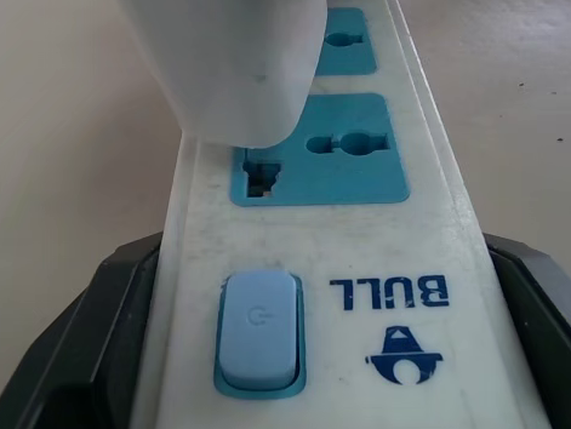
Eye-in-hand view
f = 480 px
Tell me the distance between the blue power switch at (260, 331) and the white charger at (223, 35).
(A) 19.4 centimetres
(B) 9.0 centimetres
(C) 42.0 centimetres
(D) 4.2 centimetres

D

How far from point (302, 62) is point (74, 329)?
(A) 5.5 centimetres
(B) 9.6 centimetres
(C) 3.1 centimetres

A

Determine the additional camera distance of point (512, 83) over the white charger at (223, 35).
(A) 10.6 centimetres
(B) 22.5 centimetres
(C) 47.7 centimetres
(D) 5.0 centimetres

A

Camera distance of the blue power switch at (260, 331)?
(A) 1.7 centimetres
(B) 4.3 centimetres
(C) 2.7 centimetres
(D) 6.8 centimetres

D

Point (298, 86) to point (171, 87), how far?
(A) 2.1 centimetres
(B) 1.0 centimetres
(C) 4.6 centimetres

A

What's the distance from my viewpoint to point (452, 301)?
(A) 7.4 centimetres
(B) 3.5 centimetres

A

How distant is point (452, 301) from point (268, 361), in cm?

3.0 centimetres

